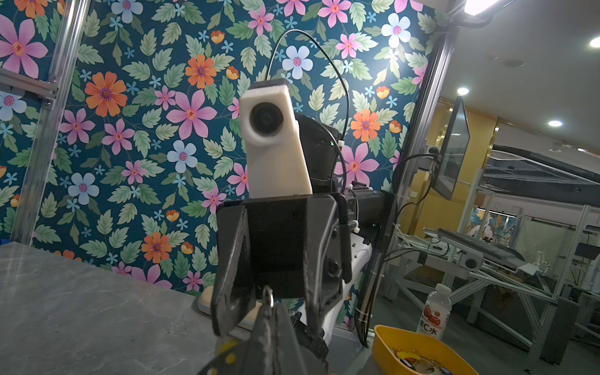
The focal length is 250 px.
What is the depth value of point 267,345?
I'd say 73 millimetres.

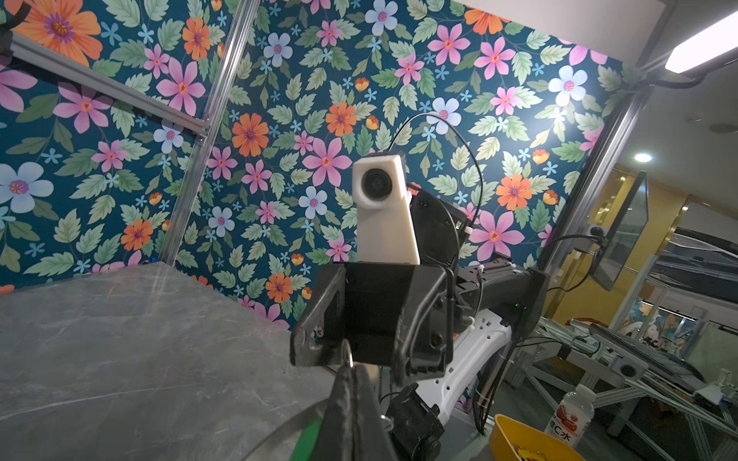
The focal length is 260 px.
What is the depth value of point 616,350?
I'd say 463 millimetres.

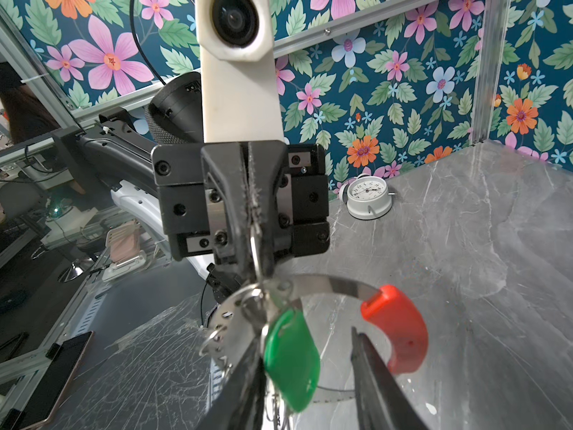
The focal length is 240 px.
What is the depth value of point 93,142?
I'd say 325 millimetres.

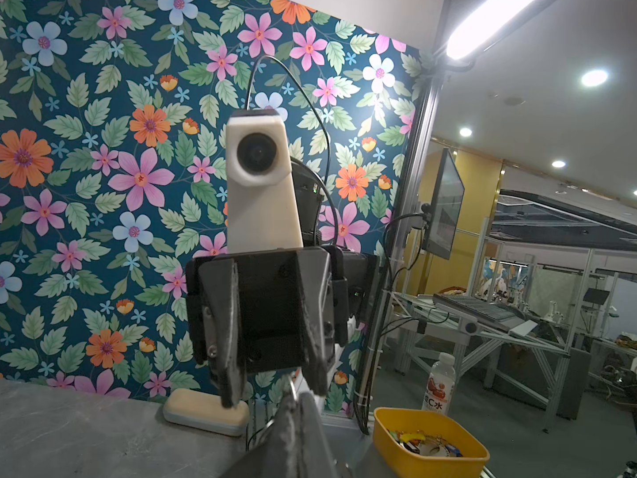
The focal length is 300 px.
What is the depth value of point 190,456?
I'd say 525 millimetres.

